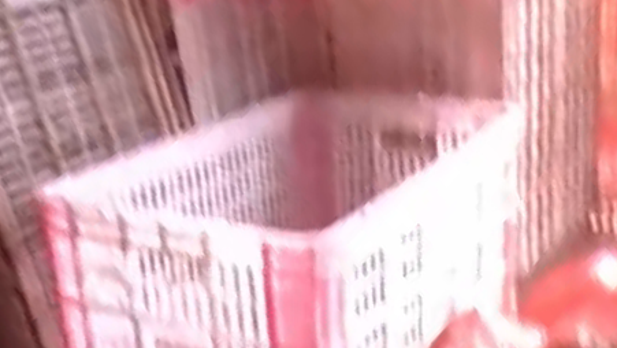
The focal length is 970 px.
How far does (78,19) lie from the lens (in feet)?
3.681

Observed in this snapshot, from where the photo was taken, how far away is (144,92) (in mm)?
1220

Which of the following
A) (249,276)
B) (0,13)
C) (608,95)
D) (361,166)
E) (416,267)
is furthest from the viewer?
(608,95)

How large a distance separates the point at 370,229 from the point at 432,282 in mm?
160

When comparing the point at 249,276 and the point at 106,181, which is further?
the point at 106,181

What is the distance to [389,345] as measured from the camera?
953mm

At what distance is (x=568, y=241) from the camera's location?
59.47 inches

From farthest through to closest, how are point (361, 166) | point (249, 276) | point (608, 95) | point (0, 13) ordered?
1. point (608, 95)
2. point (361, 166)
3. point (0, 13)
4. point (249, 276)

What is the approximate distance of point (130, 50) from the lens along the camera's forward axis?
1.182 metres

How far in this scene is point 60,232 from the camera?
974mm

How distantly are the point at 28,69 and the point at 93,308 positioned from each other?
26.9cm

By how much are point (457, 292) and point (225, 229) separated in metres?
0.337

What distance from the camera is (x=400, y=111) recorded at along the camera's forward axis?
1382mm

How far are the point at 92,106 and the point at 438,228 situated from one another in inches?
16.71

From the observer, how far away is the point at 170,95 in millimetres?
1263

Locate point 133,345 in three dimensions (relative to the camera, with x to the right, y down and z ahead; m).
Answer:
(-0.176, 0.174, 1.007)

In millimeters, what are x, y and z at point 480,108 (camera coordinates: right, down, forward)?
(219, -83, 1228)

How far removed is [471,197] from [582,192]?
48.5cm

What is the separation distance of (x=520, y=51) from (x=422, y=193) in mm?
397

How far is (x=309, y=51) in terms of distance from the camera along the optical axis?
1.483m

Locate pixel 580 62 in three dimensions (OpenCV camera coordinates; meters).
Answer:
(0.409, -0.169, 1.443)

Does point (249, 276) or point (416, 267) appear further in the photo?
point (416, 267)
